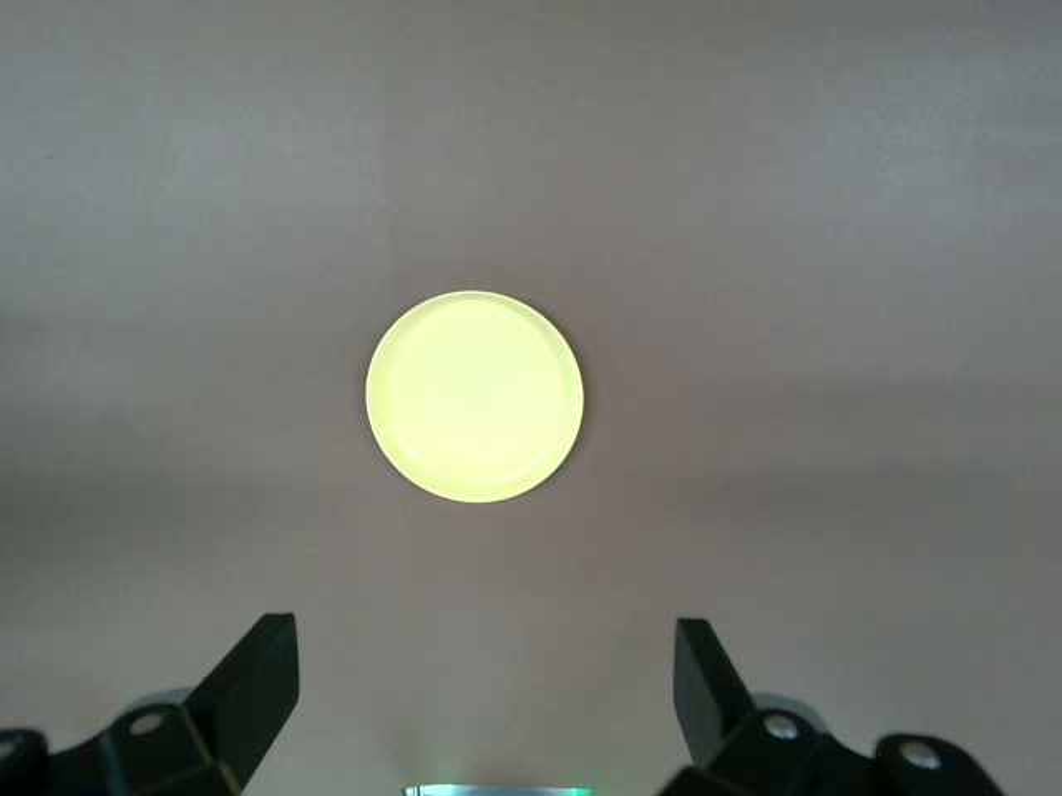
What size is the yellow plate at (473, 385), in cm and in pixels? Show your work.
Physical size ≈ 18.6 cm
Edges: (367, 397), (583, 397)
Size in pixels = 583 − 367 = 216 px
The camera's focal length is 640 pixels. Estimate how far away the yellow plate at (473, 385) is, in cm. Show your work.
Depth = focal length × physical size ÷ size in pixels = 640 × 18.6 ÷ 216 = 55.1 cm
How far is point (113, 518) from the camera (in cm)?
60.3
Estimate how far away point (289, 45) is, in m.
0.503
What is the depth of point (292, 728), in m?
0.654
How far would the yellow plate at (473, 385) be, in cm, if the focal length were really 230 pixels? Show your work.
Depth = focal length × physical size ÷ size in pixels = 230 × 18.6 ÷ 216 = 19.8 cm
